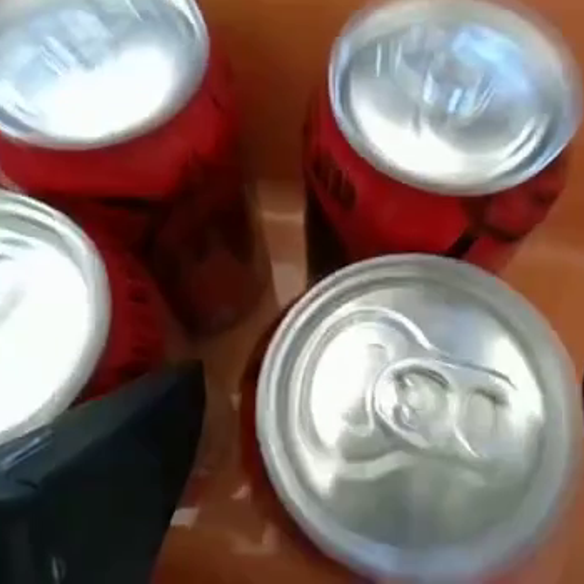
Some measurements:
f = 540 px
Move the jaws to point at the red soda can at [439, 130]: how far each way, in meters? 0.014 meters right, 0.048 meters up
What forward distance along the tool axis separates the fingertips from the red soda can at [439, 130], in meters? around 0.026 meters
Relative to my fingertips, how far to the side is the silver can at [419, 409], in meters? 0.006 meters right
